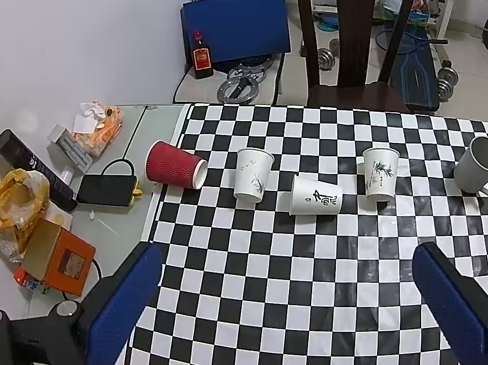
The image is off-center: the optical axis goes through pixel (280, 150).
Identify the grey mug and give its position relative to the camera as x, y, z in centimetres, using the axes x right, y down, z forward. (39.0, -0.6, 52.1)
